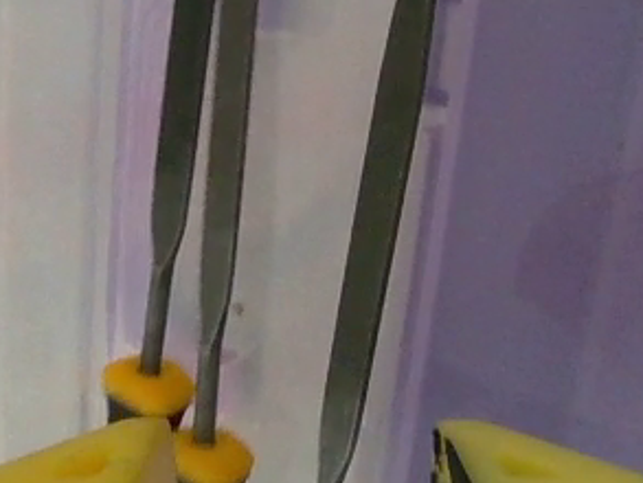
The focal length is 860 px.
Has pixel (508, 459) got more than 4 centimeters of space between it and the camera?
yes
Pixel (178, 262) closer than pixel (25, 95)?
yes
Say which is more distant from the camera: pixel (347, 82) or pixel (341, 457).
pixel (347, 82)
